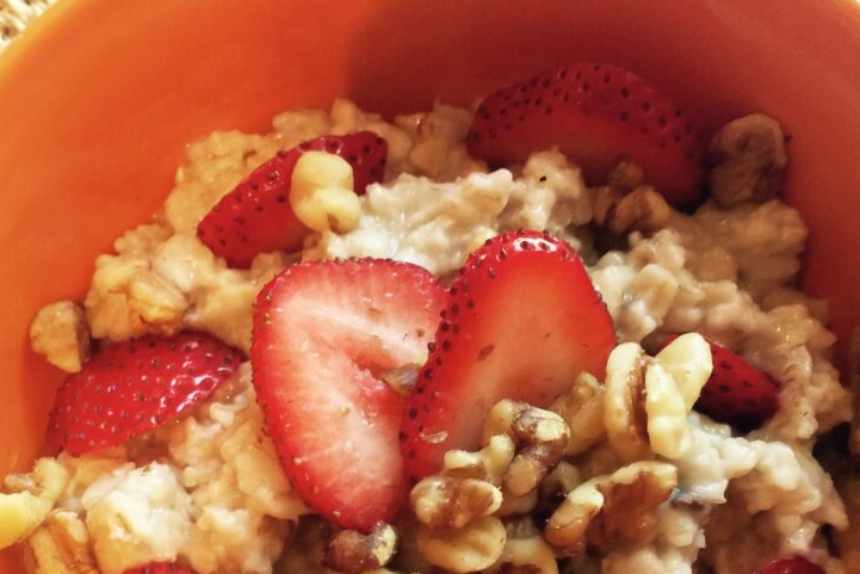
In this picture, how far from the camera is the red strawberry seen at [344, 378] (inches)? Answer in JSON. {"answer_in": 9.5}
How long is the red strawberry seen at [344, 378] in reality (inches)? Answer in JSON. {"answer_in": 1.3}
